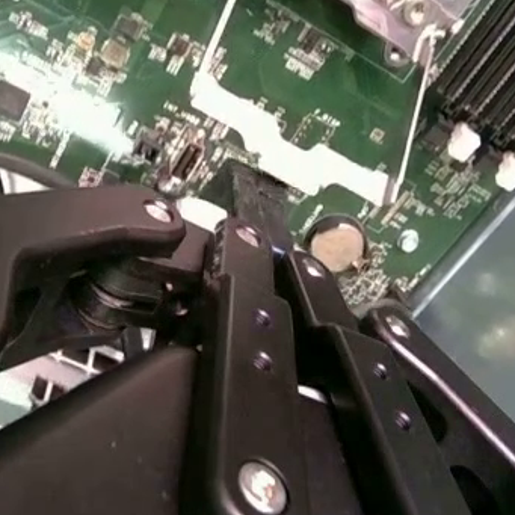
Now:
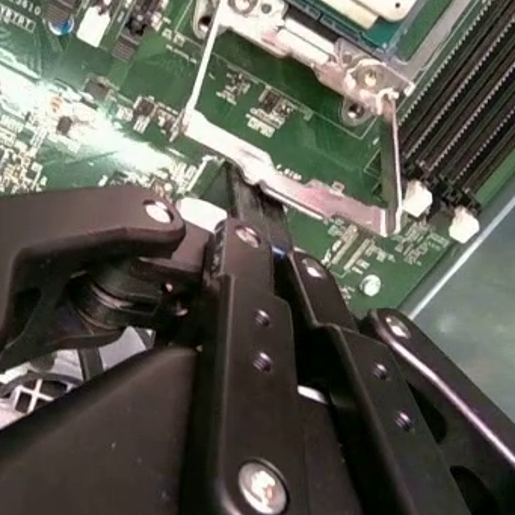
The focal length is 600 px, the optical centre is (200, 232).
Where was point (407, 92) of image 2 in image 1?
[454, 30]
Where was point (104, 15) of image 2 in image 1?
out of view
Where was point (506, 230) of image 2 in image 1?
out of view
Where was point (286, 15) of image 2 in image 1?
out of view
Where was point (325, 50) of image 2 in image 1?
out of view
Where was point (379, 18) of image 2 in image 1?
out of view
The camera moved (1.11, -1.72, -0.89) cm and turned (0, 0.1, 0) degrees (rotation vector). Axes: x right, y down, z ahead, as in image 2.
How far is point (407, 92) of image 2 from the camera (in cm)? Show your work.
Same point in image 1: (454, 30)
Lens distortion: small
Without the rotation = (454, 30) rotated by (0, -0.1, 0) degrees = (453, 30)
Parallax in y = 30 − 92 = -62 px
Pixels from centre = 30 − 232 = -202 px
Depth = (focal length × move down − pixels from centre × move ahead) / parallax = (600 × (-1.72) − (-202) × (-0.89)) / (-62) = (-1032 − 179.78) / (-62) = -1211.78 / (-62) = 19.5 cm
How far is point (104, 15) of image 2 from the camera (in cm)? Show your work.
Same point in image 1: out of view, so can't triangulate
Depth ≈ 16.6 cm
